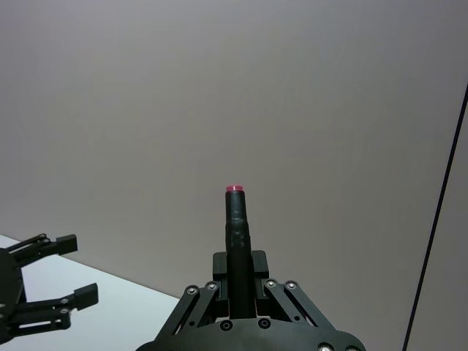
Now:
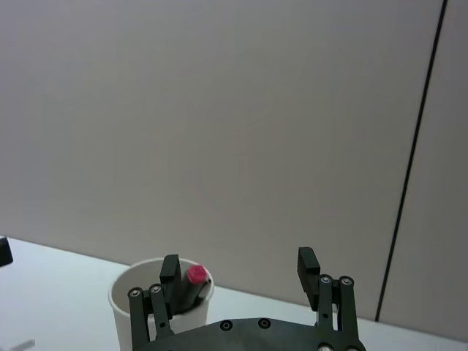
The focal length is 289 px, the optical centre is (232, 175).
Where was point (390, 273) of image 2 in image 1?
[415, 331]
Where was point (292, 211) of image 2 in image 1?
[322, 263]
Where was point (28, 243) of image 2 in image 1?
[81, 266]
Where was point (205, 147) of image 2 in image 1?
[246, 198]
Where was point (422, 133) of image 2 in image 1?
[448, 206]
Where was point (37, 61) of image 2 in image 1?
[107, 113]
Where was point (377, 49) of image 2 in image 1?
[407, 129]
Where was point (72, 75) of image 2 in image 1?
[134, 127]
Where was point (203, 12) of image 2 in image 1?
[253, 86]
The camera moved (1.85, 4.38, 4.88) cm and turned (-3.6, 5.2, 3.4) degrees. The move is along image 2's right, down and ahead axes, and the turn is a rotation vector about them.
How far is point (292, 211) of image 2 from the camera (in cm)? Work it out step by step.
Match in image 1: (322, 263)
Lens distortion: small
With the camera's turn undone = (322, 263) rotated by (3.6, -5.2, -3.4) degrees = (297, 237)
Parallax in y = 237 - 211 = 26 px
Pixels from centre = 237 - 175 = 62 px
Depth = (focal length × move down - pixels from centre × move ahead) / parallax = (289 × 4.38 - 62 × 4.88) / 26 = (1265.82 - 302.56) / 26 = 963.26 / 26 = 37.0 cm
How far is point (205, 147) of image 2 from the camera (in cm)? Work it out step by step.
Match in image 1: (246, 198)
Lens distortion: small
With the camera's turn undone = (246, 198) rotated by (3.6, -5.2, -3.4) degrees = (221, 180)
Parallax in y = 180 - 147 = 33 px
Pixels from centre = 180 - 175 = 5 px
Depth = (focal length × move down - pixels from centre × move ahead) / parallax = (289 × 4.38 - 5 × 4.88) / 33 = (1265.82 - 24.4) / 33 = 1241.42 / 33 = 37.6 cm
